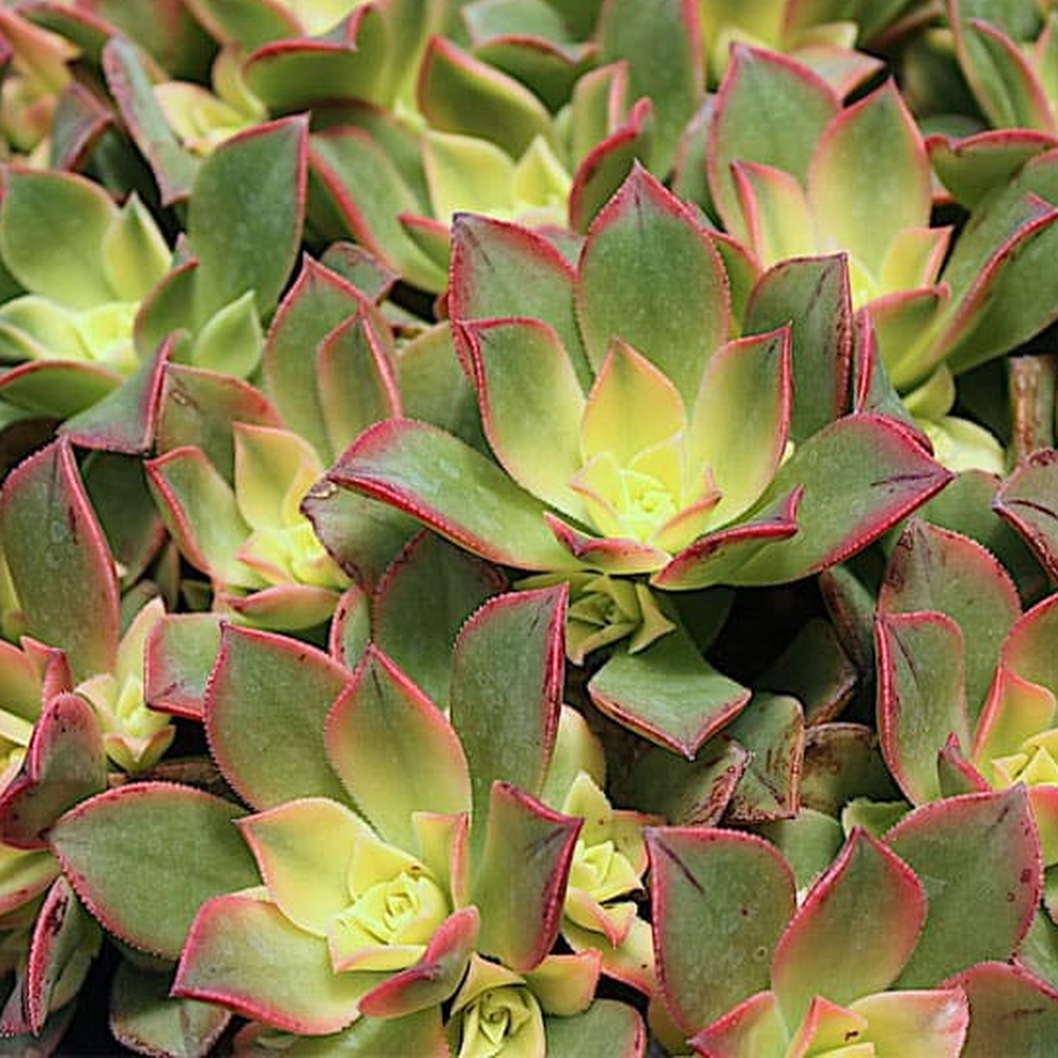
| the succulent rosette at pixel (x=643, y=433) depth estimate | 58.3 centimeters |
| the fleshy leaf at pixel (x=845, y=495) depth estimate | 54.7 centimeters |
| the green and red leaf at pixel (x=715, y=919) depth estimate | 52.3 centimeters |
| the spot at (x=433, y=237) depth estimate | 63.2 centimeters |
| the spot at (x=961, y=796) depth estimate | 53.3 centimeters |
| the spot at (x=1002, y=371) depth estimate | 63.8 centimeters |
